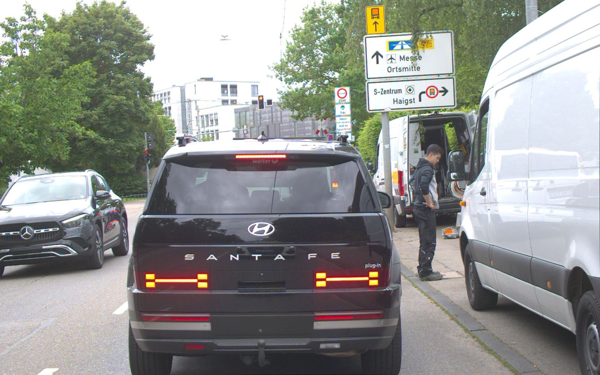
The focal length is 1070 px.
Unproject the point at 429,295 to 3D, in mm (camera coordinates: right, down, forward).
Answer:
(1569, 1333, 12804)

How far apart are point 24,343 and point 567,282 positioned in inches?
188

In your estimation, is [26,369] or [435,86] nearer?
[26,369]

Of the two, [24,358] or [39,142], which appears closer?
[24,358]

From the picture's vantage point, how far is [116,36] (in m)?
59.9

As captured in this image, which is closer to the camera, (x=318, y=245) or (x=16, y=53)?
(x=318, y=245)

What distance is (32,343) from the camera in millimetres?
9339

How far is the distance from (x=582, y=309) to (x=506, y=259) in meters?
2.24

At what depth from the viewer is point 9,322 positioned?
10.9 m

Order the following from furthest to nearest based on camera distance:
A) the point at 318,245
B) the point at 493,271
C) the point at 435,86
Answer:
the point at 435,86, the point at 493,271, the point at 318,245

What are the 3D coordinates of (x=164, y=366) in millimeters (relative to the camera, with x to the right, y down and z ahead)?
(-917, 1243, 7351)

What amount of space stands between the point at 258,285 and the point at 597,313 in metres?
2.08

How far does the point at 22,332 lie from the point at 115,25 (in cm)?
5146

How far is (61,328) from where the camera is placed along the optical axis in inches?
403

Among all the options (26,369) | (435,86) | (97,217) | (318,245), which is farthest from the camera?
(435,86)

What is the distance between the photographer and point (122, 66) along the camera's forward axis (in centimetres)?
6018

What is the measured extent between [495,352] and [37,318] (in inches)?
197

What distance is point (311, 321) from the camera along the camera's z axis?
665cm

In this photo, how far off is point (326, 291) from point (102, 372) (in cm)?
224

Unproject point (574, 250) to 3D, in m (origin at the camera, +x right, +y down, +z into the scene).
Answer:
(1.78, 0.43, 6.88)

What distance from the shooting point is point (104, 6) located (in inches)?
2428

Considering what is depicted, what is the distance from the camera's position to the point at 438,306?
11716 mm

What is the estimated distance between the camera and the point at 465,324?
406 inches
